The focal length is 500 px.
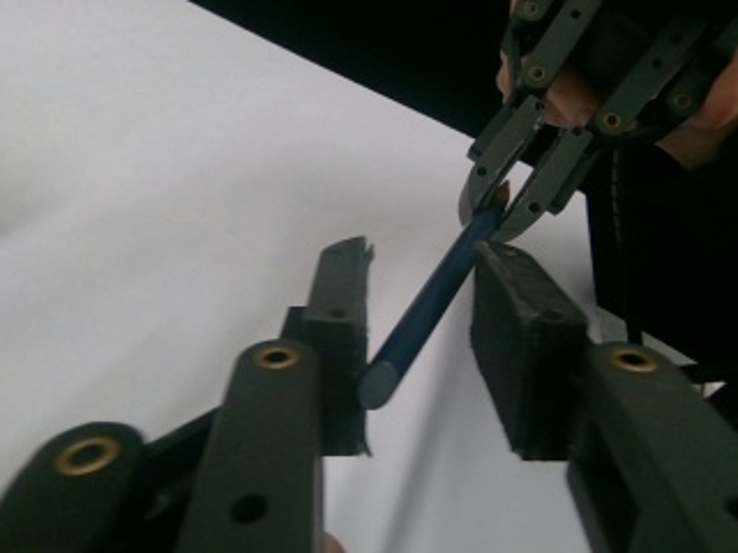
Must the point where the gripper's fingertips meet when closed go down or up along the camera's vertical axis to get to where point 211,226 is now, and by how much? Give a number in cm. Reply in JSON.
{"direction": "up", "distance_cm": 2.6}

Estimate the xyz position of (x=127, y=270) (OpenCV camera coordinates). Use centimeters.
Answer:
(-9.8, -0.2, 20.4)

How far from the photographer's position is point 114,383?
0.538 ft

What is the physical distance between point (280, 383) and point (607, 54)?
0.170m

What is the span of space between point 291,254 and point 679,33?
177 millimetres

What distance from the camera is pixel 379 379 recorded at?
0.279ft

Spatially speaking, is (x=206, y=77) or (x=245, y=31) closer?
(x=206, y=77)

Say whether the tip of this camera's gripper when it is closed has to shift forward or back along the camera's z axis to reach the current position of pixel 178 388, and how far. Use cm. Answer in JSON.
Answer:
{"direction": "forward", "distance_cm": 6.0}

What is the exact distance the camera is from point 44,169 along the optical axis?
232mm

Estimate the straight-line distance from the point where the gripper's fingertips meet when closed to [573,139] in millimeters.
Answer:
73

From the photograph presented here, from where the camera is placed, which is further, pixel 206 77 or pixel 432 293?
pixel 206 77

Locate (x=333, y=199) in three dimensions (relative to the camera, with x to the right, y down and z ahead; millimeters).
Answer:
(-22, -47, 305)

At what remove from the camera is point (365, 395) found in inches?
3.24

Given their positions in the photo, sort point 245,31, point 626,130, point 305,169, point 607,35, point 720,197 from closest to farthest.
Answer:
point 626,130
point 607,35
point 720,197
point 305,169
point 245,31

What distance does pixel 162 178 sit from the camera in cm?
26.0

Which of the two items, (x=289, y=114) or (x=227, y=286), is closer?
(x=227, y=286)

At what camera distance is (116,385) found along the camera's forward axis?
0.538 feet

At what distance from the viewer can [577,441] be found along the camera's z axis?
7.5 centimetres

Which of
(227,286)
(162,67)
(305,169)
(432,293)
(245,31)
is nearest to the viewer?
(432,293)

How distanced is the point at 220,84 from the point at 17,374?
277 millimetres

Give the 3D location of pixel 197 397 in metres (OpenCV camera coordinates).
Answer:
(-0.059, 0.041, 0.171)

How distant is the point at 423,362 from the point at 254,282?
83mm

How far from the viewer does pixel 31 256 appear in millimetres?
191

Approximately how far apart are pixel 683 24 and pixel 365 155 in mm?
239

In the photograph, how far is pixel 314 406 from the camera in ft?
0.207

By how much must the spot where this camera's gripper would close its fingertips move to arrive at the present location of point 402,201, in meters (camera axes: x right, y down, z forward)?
(0.012, -0.052, 0.220)

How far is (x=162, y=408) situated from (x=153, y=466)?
11.2cm
